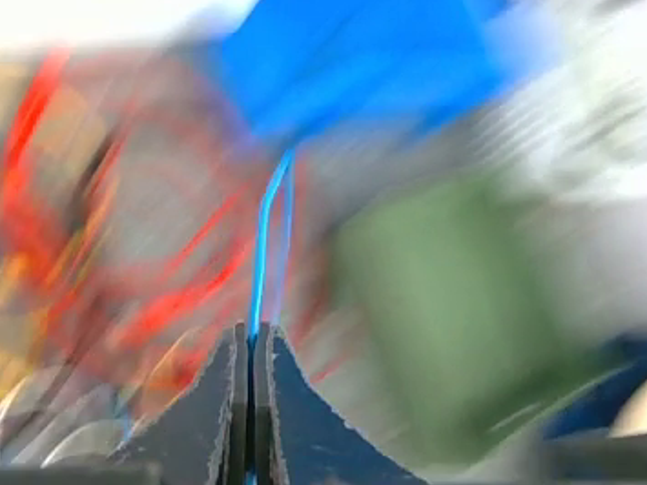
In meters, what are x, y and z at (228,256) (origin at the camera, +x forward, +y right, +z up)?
(0.530, -0.071, -0.010)

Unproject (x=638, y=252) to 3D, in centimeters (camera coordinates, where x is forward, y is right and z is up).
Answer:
(81.6, 34.6, -1.1)

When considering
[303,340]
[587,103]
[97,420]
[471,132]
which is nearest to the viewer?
[97,420]

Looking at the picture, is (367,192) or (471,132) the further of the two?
(471,132)

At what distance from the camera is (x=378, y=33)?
69.7 centimetres

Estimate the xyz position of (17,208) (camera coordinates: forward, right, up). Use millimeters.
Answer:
(447, -199, 22)

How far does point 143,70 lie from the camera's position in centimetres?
54.1

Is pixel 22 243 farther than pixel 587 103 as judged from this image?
No

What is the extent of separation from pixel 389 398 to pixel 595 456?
0.714 ft

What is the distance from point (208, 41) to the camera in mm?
584

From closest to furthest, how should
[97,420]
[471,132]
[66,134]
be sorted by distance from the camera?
1. [97,420]
2. [66,134]
3. [471,132]

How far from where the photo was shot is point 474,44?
619 mm

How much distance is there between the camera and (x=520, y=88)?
0.701 metres

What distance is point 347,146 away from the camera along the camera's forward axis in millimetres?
636

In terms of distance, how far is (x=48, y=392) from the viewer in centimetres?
41.9

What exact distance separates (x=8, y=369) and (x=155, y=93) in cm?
23.7

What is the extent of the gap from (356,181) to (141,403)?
0.280m

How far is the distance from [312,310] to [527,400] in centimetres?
22.2

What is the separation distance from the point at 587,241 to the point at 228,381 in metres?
0.753

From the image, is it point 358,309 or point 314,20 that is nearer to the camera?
point 358,309

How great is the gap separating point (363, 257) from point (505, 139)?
172 mm

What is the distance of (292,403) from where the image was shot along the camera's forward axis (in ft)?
0.326

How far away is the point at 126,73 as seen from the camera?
53.0cm
